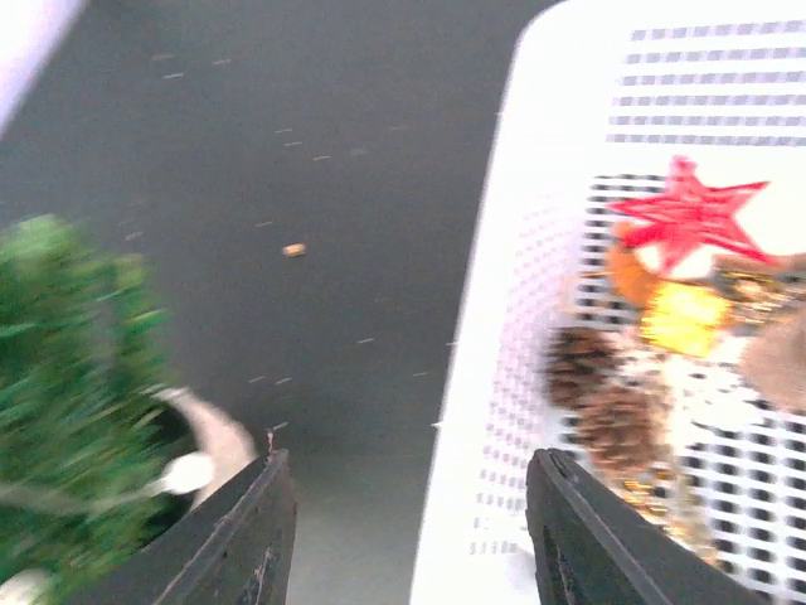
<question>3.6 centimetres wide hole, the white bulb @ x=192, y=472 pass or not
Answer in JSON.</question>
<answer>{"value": true}</answer>
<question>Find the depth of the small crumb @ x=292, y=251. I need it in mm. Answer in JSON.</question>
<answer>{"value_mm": 394}</answer>
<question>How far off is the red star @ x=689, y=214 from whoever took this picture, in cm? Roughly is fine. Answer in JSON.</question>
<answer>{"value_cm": 29}</answer>
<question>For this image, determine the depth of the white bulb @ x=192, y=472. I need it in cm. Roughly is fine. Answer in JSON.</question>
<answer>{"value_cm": 22}</answer>
